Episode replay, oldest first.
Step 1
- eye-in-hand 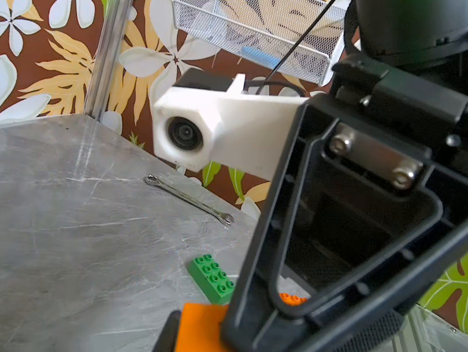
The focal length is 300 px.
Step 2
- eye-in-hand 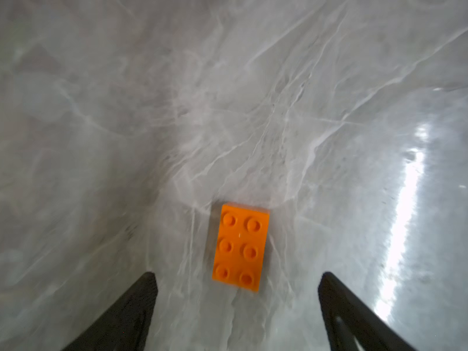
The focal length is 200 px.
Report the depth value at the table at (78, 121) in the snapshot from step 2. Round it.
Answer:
18cm
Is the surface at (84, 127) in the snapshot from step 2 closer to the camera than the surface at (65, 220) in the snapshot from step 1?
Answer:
Yes
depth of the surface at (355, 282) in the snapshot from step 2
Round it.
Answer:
13cm
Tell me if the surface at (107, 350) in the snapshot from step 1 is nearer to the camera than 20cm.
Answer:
No
